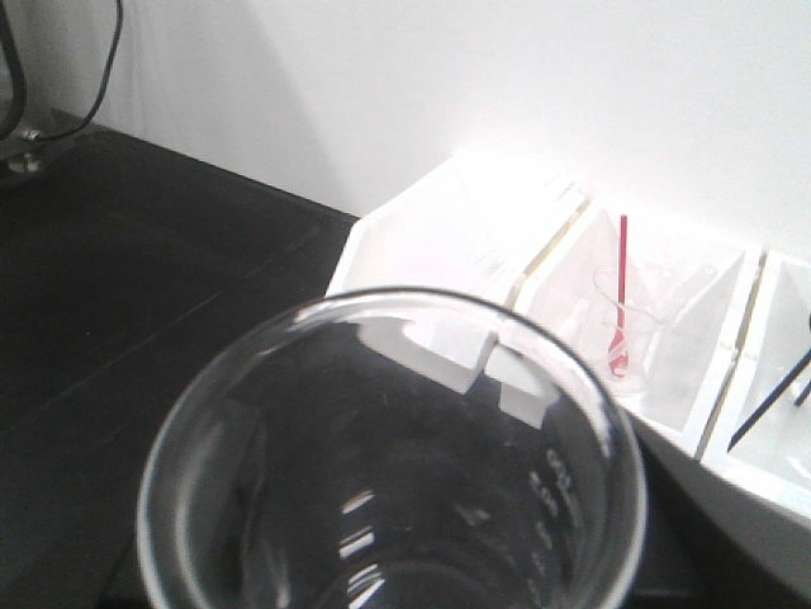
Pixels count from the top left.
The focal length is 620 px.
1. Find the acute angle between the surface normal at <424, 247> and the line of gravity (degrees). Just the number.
82
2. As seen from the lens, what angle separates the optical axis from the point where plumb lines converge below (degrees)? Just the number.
52
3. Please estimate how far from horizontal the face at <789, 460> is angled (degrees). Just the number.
9
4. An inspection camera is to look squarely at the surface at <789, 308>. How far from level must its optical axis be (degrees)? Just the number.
54
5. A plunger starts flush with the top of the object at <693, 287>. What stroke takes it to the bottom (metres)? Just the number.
0.108
